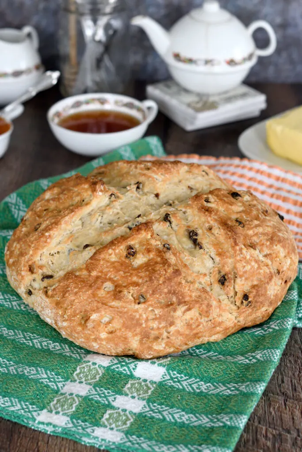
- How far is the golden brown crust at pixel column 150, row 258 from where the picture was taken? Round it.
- approximately 26 in
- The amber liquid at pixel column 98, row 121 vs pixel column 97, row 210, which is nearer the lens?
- pixel column 97, row 210
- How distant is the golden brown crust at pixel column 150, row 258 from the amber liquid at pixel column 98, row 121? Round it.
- approximately 11 in
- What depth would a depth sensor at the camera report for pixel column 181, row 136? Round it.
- approximately 37 in
